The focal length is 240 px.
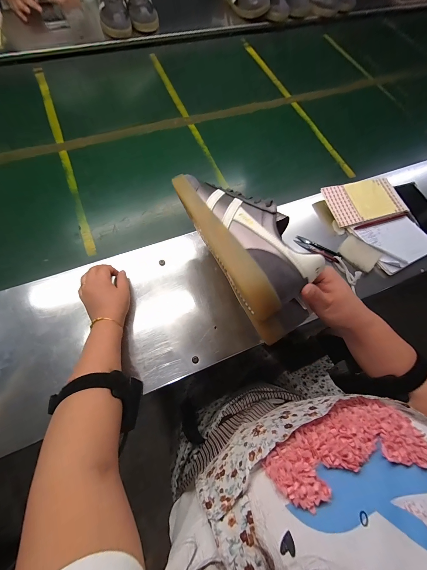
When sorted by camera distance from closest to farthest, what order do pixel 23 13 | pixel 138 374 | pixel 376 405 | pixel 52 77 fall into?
pixel 376 405
pixel 138 374
pixel 23 13
pixel 52 77

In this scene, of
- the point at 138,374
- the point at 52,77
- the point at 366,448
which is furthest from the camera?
the point at 52,77

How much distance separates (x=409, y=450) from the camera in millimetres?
170

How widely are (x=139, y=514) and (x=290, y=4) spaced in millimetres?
1846

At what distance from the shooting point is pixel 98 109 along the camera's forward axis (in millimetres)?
1154

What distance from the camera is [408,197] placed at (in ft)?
2.018

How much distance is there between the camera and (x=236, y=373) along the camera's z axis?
54.3 cm

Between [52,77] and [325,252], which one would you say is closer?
[325,252]

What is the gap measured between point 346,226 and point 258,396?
1.345 ft

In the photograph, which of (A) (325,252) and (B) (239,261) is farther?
(A) (325,252)

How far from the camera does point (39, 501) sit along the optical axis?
201mm

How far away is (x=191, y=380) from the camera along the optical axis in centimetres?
55.0

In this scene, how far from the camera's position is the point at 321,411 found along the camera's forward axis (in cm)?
20.5

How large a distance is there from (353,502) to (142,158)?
771 millimetres

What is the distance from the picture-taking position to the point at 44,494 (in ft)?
0.669

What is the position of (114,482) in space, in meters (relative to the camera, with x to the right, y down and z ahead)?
(-0.097, 0.193, 0.233)

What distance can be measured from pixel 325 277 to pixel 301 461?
0.195 m

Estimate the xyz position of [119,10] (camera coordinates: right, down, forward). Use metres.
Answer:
(-0.293, -0.857, 0.743)

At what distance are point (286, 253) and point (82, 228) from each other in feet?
1.517

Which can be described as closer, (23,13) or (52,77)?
(23,13)

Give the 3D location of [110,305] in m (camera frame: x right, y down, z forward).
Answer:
(-0.165, 0.033, 0.383)

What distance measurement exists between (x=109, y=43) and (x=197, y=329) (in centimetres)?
101.1

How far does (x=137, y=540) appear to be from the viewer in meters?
0.203
